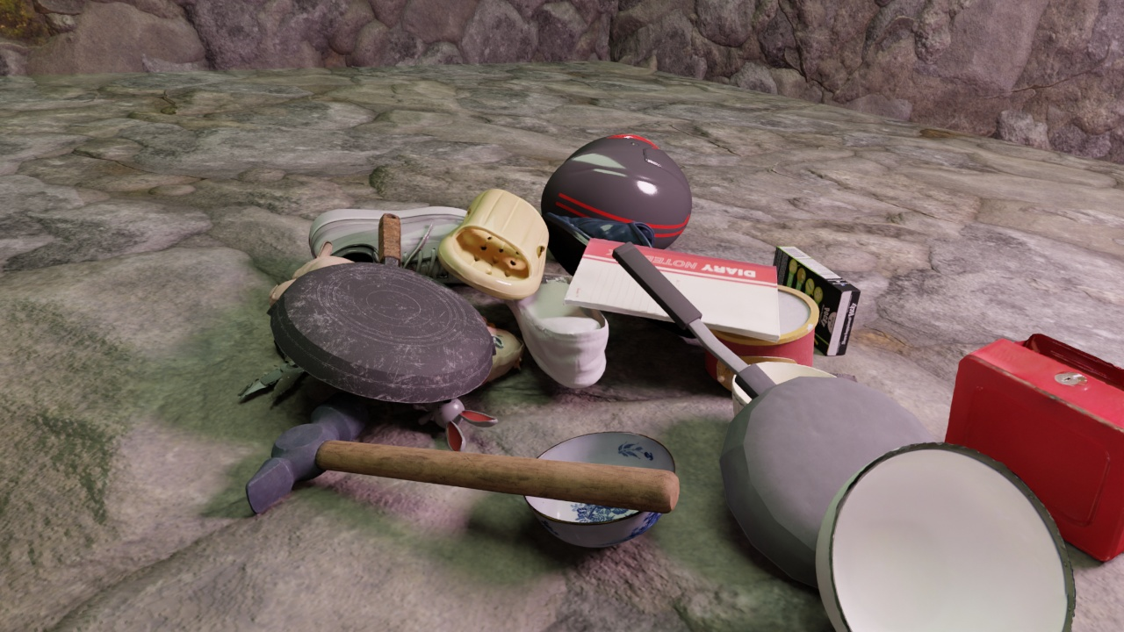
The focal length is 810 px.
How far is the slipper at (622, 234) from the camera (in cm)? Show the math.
Edge pixels: (550, 251), (693, 337)
True span across the line of sight ≈ 20.2 cm
Apparent span = √((693 − 550)² + (337 − 251)²) = 167 px
Distance = focal length × true span / apparent span = 810 × 20.2 / 167 = 98.0 cm
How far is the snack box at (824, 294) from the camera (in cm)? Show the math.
Edge pixels: (780, 246), (844, 354)
True span across the line of sight ≈ 15.2 cm
Apparent span = √((844 − 780)² + (354 − 246)²) = 126 px
Distance = focal length × true span / apparent span = 810 × 15.2 / 126 = 97.7 cm
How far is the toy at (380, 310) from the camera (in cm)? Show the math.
Edge pixels: (275, 342), (522, 342)
True span across the line of sight ≈ 26.0 cm
Apparent span = 522 − 275 = 247 px
Distance = focal length × true span / apparent span = 810 × 26.0 / 247 = 85.3 cm
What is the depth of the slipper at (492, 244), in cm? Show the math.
Edge pixels: (455, 228), (538, 289)
True span across the line of sight ≈ 11.3 cm
Apparent span = √((538 − 455)² + (289 − 228)²) = 103 px
Distance = focal length × true span / apparent span = 810 × 11.3 / 103 = 88.9 cm
